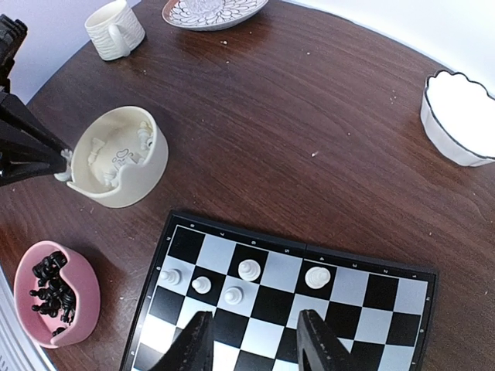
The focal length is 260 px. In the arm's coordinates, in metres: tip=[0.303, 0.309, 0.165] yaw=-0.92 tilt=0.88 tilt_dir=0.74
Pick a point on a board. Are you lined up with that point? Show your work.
Board: at (375, 303)
Where the gripper would land if lowered vertically: (274, 312)
Error right in the image ≈ 0.093 m
Error up in the image ≈ 0.000 m
Image right, in the arm's axes = (cos(yaw), sin(yaw)) = (cos(-0.92), sin(-0.92)) = (0.606, -0.796)
Image up, in the arm's axes = (-sin(yaw), cos(yaw)) = (0.796, 0.606)
Move = error right · image right + error up · image up = 0.093 · (0.606, -0.796) + 0.000 · (0.796, 0.606) = (0.056, -0.074) m
New position = tip + move = (0.303, 0.309) + (0.056, -0.074) = (0.359, 0.235) m
Distance to move = √(0.056² + (-0.074)²) = 0.093 m
Lined up (within 0.02 m)? 0.093 ≥ 0.02, so no
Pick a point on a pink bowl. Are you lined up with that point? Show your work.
Pink bowl: at (78, 273)
Where the gripper would land if lowered vertically: (274, 312)
Error right in the image ≈ -0.199 m
Error up in the image ≈ 0.026 m
Image right, in the arm's axes = (cos(yaw), sin(yaw)) = (cos(-0.92), sin(-0.92)) = (0.606, -0.796)
Image up, in the arm's axes = (-sin(yaw), cos(yaw)) = (0.796, 0.606)
Move = error right · image right + error up · image up = -0.199 · (0.606, -0.796) + 0.026 · (0.796, 0.606) = (-0.100, 0.174) m
New position = tip + move = (0.303, 0.309) + (-0.100, 0.174) = (0.203, 0.483) m
Distance to move = √((-0.100)² + 0.174²) = 0.201 m
Lined up (within 0.02 m)? 0.201 ≥ 0.02, so no
